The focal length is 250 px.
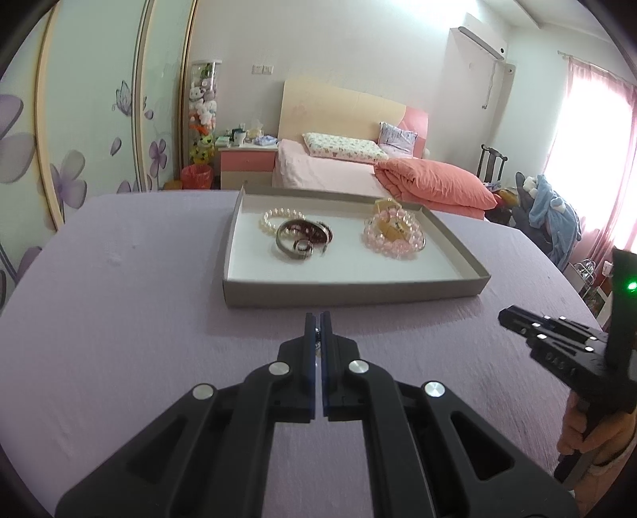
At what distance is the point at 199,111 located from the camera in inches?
59.12

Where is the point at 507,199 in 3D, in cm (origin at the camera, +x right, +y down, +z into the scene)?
(183.0, -58.7, 179.3)

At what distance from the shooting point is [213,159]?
1.776m

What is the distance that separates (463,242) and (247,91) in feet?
6.805

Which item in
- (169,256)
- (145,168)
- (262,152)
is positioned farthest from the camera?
(262,152)

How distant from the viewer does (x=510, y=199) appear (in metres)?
1.754

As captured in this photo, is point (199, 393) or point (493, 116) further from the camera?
point (493, 116)

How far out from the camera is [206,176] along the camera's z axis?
65.28 inches

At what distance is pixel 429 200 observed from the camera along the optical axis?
3.953ft

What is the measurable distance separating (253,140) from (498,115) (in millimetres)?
3004

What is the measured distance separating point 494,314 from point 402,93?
96.37 inches

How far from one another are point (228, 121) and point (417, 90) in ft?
6.141

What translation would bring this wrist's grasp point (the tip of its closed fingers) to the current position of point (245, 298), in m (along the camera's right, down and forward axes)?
(-0.064, -0.001, 0.078)

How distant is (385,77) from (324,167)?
1288 millimetres

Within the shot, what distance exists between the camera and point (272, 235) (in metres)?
0.316

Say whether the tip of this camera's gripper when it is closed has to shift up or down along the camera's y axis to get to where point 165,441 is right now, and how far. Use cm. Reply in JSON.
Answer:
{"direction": "down", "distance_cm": 1.8}

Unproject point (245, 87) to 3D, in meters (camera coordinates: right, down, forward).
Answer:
(-0.612, -1.468, 1.632)

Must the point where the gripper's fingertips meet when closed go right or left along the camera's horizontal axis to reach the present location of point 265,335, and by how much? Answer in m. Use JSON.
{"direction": "left", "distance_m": 0.045}

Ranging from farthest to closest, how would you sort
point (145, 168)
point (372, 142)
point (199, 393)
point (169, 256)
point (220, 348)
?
point (372, 142) → point (145, 168) → point (169, 256) → point (220, 348) → point (199, 393)

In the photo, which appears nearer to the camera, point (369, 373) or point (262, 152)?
point (369, 373)

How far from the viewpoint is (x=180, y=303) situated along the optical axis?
8.12 inches

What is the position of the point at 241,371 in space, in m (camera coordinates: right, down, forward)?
(-0.059, 0.086, 0.169)

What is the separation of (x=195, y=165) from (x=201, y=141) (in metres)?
0.205

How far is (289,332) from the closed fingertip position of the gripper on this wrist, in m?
0.085

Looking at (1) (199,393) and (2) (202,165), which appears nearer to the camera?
(1) (199,393)

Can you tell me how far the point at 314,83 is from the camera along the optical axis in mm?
1697

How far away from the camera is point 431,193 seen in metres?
1.175
